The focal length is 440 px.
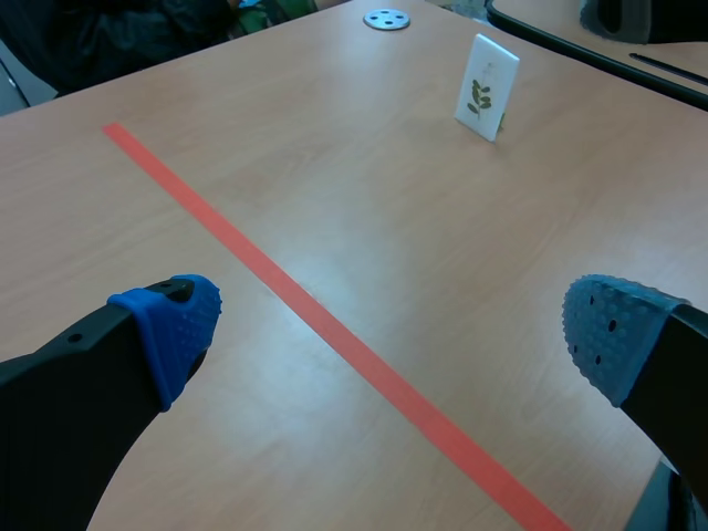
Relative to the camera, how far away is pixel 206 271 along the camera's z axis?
36.1cm

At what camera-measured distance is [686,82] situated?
1.969 feet

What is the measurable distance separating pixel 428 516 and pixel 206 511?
13.1cm

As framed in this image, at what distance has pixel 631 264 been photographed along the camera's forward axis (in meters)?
0.385

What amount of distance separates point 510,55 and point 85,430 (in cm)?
47.7

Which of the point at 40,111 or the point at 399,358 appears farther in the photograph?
the point at 40,111

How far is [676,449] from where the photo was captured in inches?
3.30

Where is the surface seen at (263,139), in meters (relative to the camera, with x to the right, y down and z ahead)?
(-0.102, -0.148, 0.474)

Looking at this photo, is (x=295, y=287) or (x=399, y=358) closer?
(x=399, y=358)

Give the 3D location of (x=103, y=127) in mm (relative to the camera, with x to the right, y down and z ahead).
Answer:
(-282, -164, 478)

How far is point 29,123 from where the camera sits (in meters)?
0.477

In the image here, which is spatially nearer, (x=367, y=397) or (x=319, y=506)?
(x=319, y=506)

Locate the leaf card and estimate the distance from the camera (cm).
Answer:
[487, 72], 45.8 cm

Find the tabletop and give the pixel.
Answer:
(332, 188)

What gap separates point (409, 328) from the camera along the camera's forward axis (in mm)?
336

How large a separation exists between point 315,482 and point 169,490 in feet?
0.287

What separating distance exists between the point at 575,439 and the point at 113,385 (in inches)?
11.68

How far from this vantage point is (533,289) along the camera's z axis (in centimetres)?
36.4

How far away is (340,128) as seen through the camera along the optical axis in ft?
1.619
